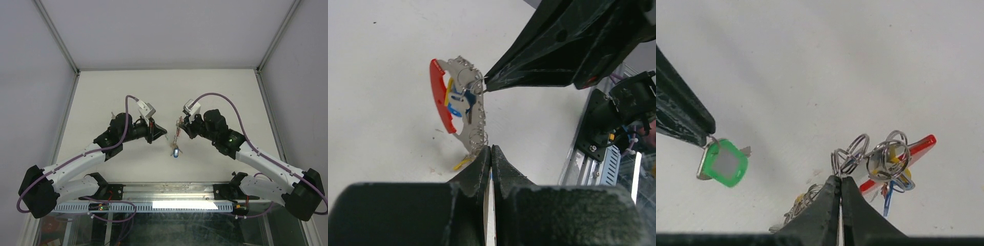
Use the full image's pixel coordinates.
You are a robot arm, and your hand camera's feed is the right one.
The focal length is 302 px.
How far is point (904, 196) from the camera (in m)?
0.322
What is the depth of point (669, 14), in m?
0.399
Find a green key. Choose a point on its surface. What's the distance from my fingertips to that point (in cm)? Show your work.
Where the fingertips would meet: at (841, 183), depth ≈ 14.9 cm
Green key: at (723, 162), depth ≈ 16.1 cm
Forward = object depth - fingertip depth = 16.1 - 14.9 = 1.2 cm
Right of the fingertips ≈ -6.3 cm
Down from the fingertips ≈ -1.0 cm
Total distance = √(forward² + right² + down²) = √(1.2² + (-6.3)² + (-1.0)²) = 6.5 cm
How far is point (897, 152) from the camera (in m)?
0.154
